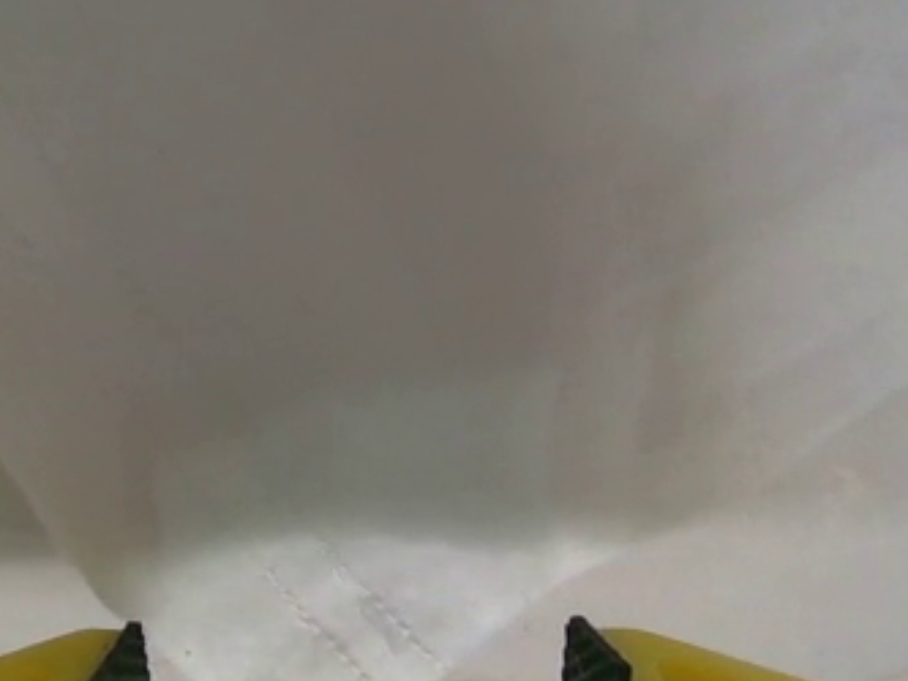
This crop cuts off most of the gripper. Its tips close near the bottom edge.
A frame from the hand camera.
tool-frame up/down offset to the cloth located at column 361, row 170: 41 mm up
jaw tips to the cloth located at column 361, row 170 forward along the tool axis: 16 mm
